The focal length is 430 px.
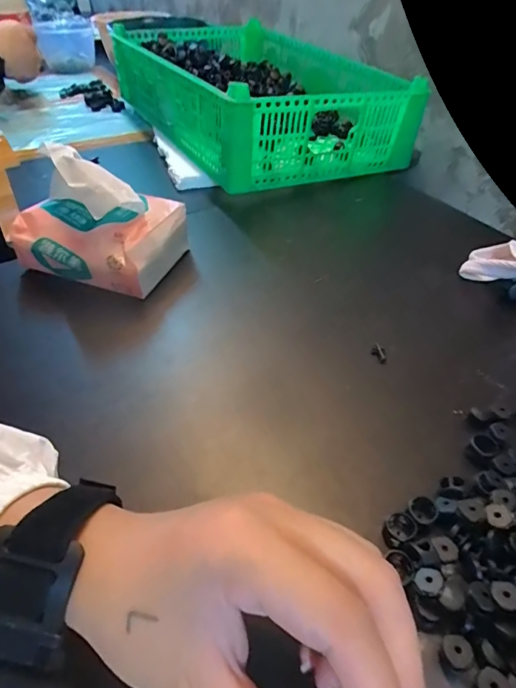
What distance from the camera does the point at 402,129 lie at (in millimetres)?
573

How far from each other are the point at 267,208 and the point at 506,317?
29.9 centimetres

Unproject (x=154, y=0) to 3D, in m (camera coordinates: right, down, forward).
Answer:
(-0.328, -1.083, 1.357)

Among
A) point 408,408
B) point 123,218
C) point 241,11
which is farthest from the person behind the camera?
point 241,11

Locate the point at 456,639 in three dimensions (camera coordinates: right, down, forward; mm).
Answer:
(91, 135, 197)

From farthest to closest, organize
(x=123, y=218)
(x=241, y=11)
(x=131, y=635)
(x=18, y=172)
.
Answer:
(x=241, y=11), (x=18, y=172), (x=123, y=218), (x=131, y=635)

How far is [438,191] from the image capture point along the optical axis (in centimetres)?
66.1

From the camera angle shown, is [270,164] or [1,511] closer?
[1,511]

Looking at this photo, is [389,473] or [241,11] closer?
[389,473]

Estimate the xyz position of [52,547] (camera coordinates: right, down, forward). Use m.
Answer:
(-0.079, 0.078, 0.165)

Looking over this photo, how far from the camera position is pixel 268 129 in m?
0.488

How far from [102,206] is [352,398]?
10.17 inches

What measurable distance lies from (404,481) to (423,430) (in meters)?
0.044

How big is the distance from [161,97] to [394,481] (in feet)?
2.023

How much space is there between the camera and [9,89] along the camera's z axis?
0.823 metres

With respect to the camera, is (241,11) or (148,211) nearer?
(148,211)

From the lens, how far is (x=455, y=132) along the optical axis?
620mm

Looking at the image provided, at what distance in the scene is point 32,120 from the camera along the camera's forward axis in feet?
2.540

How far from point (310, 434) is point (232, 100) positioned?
35.0 cm

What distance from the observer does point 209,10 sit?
1012mm

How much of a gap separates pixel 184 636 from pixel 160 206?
34.4 centimetres

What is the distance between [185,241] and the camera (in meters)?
0.436

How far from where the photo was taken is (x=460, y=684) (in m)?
0.195
